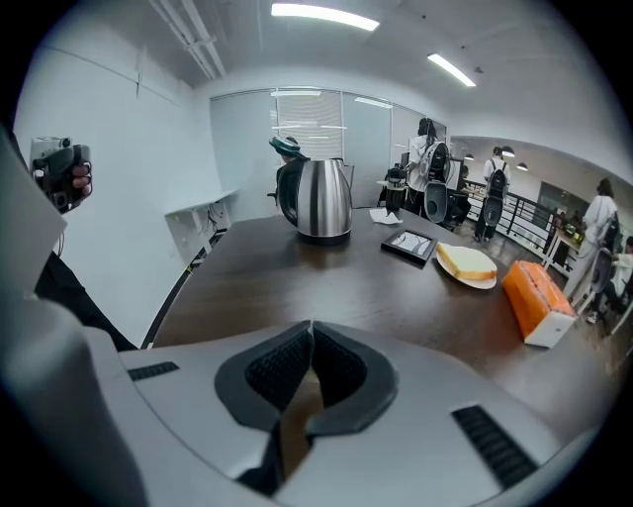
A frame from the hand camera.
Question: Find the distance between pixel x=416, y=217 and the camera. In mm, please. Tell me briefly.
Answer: The camera is 561 millimetres from pixel x=416, y=217.

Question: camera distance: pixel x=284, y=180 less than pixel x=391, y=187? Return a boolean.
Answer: true

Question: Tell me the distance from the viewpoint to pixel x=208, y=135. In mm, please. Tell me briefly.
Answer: Roughly 1779 millimetres from the viewpoint.

